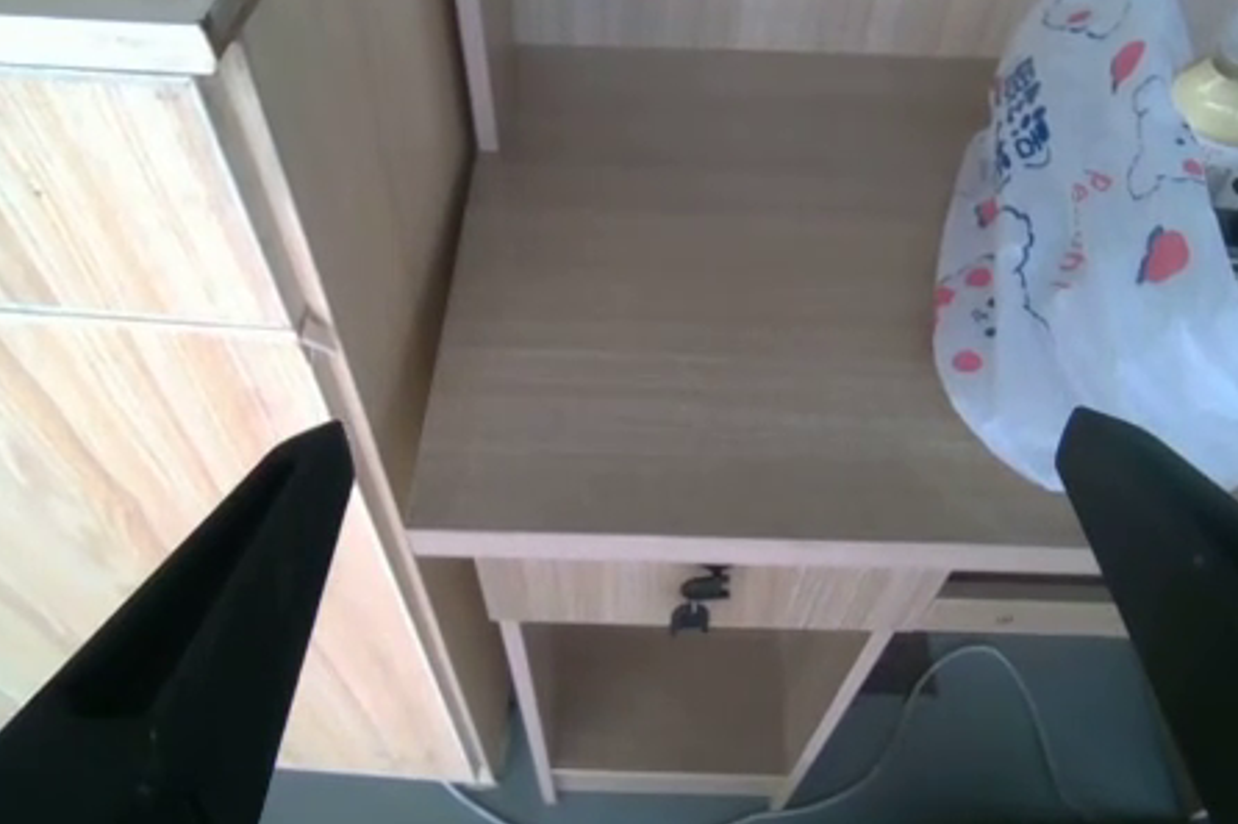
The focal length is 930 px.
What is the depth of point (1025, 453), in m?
0.49
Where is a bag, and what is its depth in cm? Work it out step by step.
Pixel: (1092, 248)
Edge pixels: (933, 316), (1212, 207)
Span in pixels = √((1212 − 933)² + (316 − 207)²) = 300 px
Actual span ≈ 15.2 cm
Distance from the camera = focal length × actual span / span in pixels = 930 × 15.2 / 300 = 47.1 cm
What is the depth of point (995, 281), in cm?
51.8
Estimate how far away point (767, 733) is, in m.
1.04
